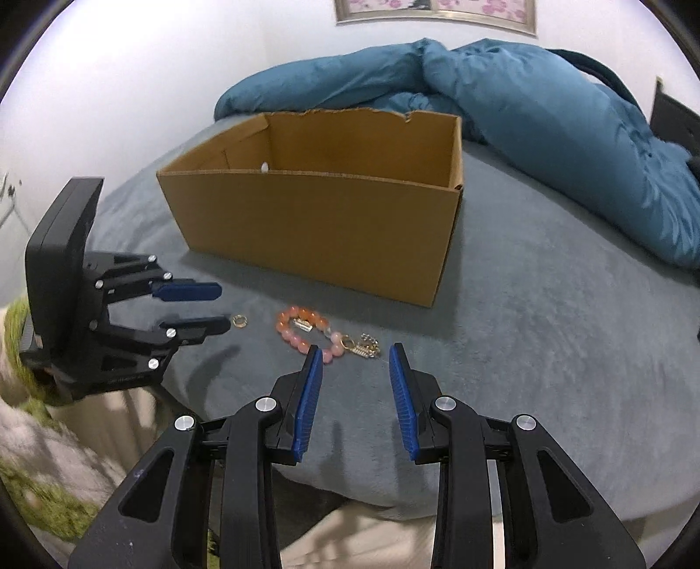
How far is the surface at (148,233) from where the picture was taken? -> around 12.7 inches
i need the depth for the surface at (546,119) -> around 10.5 inches
Find the depth of the cardboard box @ (315,219). -> around 7.3 inches
How far back from the lens is the surface at (386,114)? -> around 11.7 inches
Of the two, the surface at (575,204) and the surface at (460,254), which is closest to the camera? -> the surface at (460,254)
farther from camera: the surface at (545,93) than the surface at (518,342)? Return a boolean. -> true
